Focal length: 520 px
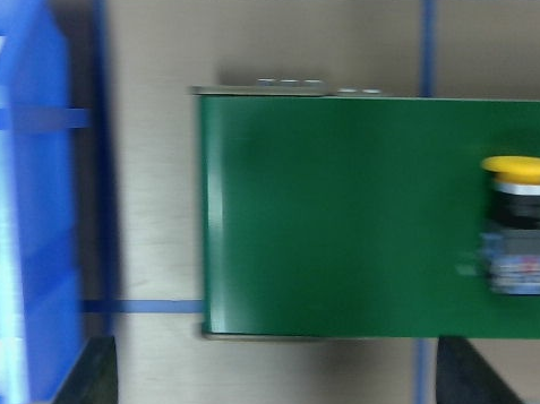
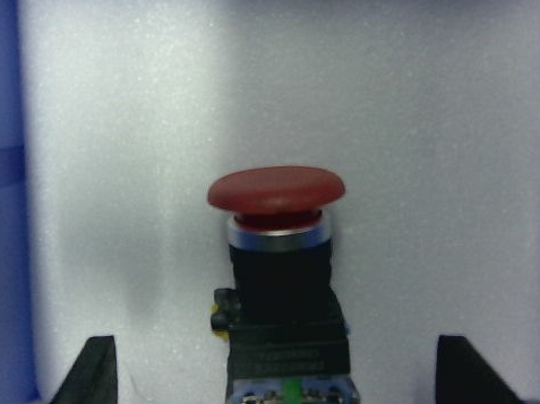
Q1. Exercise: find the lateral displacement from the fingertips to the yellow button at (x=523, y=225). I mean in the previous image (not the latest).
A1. Right by 15.3 cm.

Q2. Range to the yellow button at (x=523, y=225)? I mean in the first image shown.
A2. 31.0 cm.

